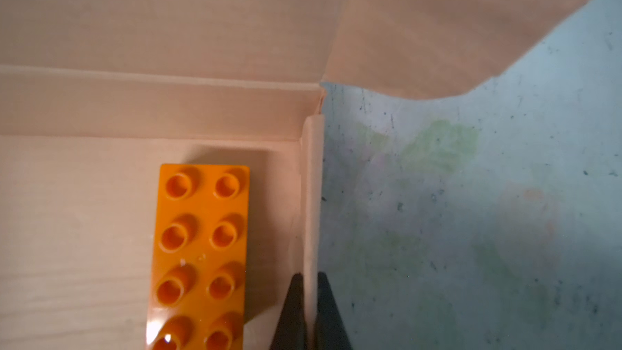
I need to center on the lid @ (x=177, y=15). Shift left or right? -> left
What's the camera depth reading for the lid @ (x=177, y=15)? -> approx. 2.0 in
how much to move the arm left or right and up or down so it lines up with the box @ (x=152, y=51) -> 1.5 in left / 3.2 in up
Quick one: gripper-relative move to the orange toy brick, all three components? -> 1.6 in left / 0.4 in up / 0.0 in back
